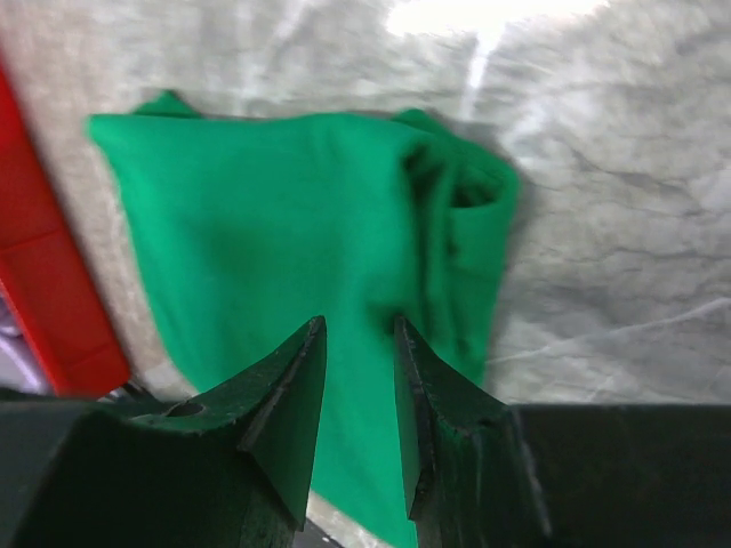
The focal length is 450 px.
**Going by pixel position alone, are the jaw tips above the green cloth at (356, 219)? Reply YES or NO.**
NO

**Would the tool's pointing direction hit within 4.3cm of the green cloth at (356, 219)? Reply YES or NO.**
YES

